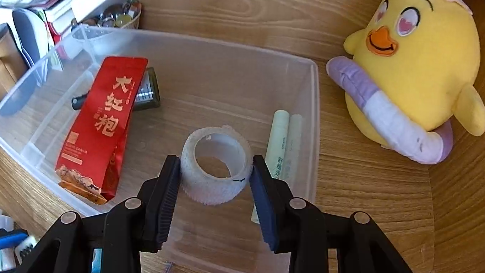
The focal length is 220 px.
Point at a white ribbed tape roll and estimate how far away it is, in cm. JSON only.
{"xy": [223, 144], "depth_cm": 12.2}
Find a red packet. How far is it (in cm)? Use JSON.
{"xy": [89, 161], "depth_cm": 14.8}
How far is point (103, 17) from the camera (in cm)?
25.4
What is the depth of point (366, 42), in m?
0.166
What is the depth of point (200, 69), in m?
0.203
